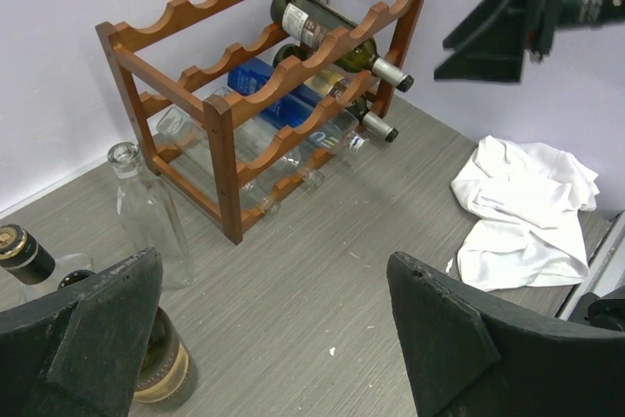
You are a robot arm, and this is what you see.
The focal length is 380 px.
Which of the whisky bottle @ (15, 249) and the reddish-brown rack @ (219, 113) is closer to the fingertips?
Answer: the whisky bottle
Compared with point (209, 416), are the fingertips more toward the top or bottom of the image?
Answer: top
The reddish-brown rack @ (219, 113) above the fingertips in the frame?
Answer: yes
